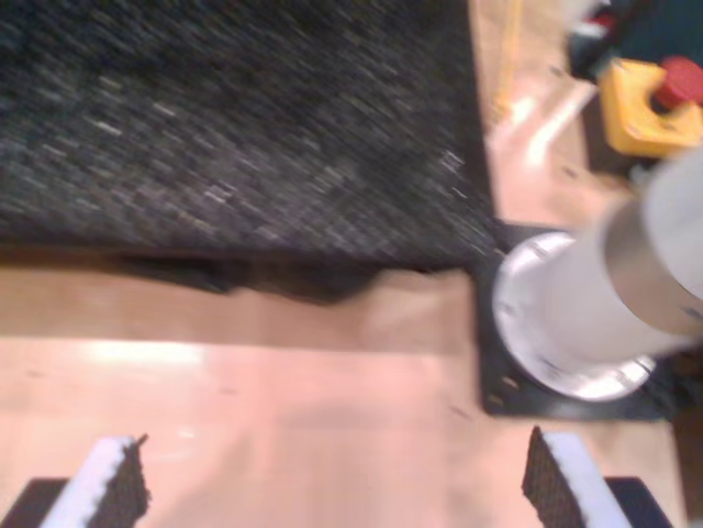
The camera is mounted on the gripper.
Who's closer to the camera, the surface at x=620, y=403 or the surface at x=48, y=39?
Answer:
Pretty sure it's the surface at x=48, y=39.
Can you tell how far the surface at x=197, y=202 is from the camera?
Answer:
It's roughly 36.2cm from the lens.
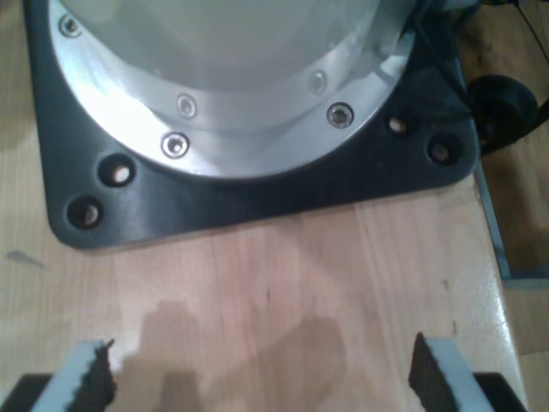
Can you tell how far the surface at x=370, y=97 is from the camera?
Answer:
It's roughly 16.6cm from the lens.
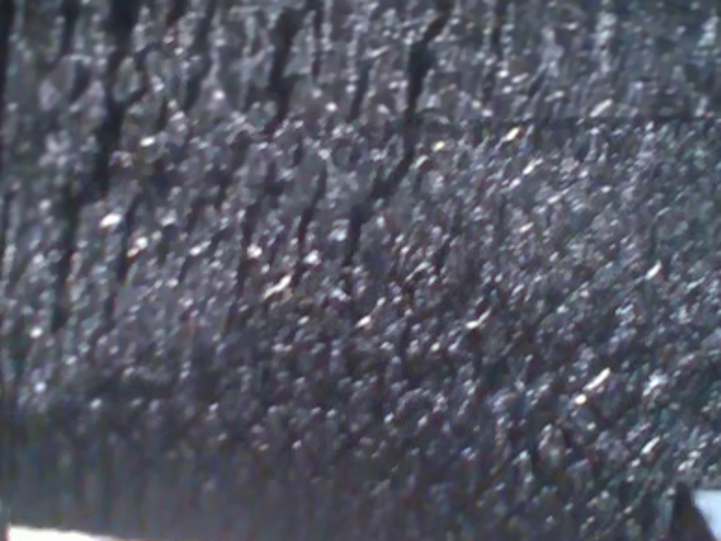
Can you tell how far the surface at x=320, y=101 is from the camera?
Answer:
It's roughly 25.1cm from the lens.
